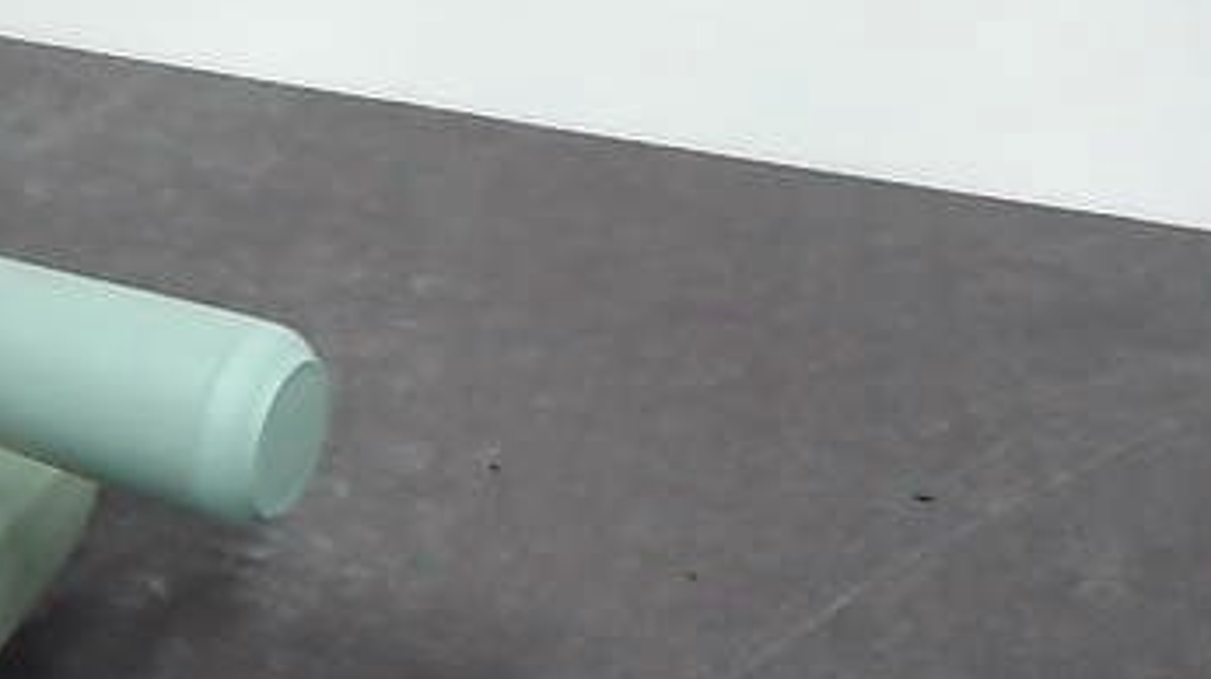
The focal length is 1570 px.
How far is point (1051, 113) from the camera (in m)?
0.712
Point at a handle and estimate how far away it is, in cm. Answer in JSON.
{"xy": [173, 400], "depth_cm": 22.4}
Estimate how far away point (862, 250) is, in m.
0.646
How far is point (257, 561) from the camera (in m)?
0.395
